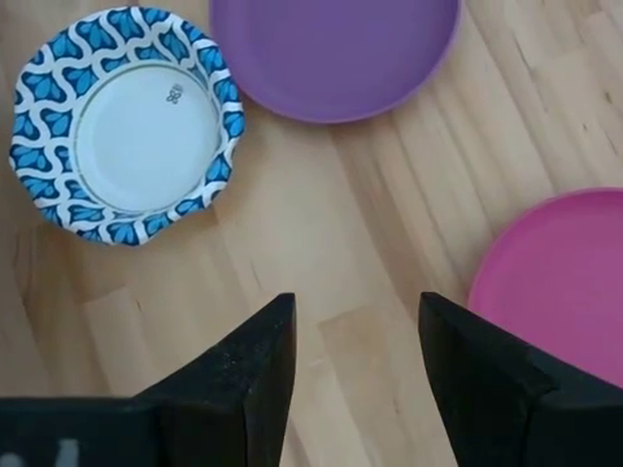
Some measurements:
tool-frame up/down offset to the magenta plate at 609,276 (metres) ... down: 0.08
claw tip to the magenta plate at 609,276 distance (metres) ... 0.28
